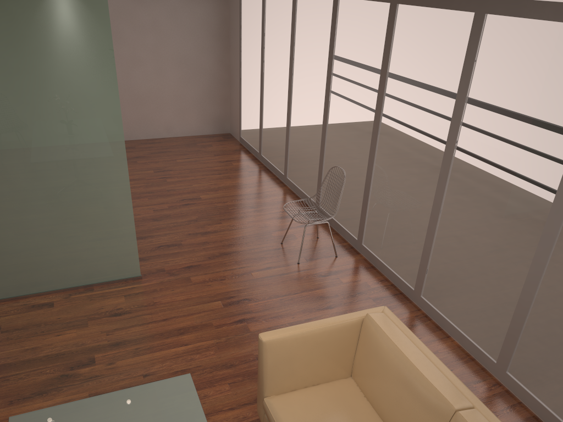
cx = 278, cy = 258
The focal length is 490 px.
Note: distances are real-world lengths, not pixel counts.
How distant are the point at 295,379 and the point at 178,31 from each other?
22.3ft

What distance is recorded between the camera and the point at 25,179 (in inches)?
151

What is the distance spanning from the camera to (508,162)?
3227mm

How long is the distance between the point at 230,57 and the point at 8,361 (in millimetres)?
6389

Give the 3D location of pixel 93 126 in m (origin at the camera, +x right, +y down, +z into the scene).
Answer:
(-1.45, -1.04, 3.83)

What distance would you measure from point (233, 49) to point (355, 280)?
5.16 meters

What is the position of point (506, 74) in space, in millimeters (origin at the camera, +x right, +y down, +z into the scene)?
(1477, -1186, 3132)

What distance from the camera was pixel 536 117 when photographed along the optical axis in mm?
2977

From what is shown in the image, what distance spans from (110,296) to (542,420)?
3.56m

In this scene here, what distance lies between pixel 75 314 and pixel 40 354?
20.3 inches

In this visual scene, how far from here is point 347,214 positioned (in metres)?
5.35

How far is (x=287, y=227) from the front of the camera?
5699mm

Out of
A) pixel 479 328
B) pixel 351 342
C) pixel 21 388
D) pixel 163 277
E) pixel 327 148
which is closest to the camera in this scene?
pixel 351 342

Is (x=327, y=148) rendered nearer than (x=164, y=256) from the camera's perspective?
No

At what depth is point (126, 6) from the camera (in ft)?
24.2

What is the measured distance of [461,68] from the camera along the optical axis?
3481 millimetres

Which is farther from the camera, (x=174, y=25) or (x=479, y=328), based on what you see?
(x=174, y=25)

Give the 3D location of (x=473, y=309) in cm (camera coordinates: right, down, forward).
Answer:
(151, 40, 376)

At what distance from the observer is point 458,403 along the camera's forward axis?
231cm

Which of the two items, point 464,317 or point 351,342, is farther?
point 464,317

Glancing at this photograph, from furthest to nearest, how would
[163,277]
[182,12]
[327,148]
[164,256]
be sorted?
[182,12] > [327,148] > [164,256] > [163,277]

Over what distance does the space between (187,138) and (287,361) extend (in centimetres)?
659

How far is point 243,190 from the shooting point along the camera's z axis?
663 centimetres
